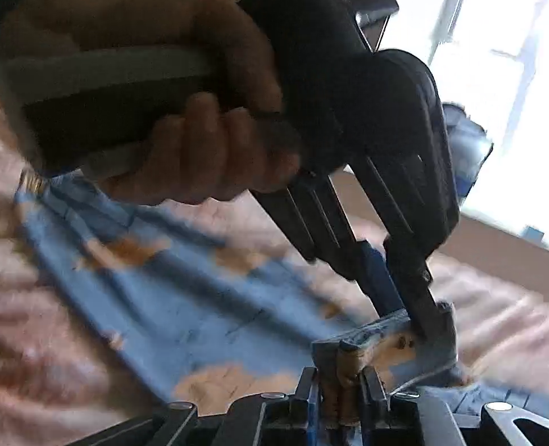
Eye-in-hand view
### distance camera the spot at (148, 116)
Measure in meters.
The depth is 0.142 m.

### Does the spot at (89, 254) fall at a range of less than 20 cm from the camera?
no

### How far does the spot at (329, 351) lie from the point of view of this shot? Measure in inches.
Looks like 4.7 in.

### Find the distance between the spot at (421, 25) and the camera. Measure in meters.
2.065 m from the camera.

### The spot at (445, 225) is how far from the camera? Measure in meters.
It's roughly 0.164 m from the lens.

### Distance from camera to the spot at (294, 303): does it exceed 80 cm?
no

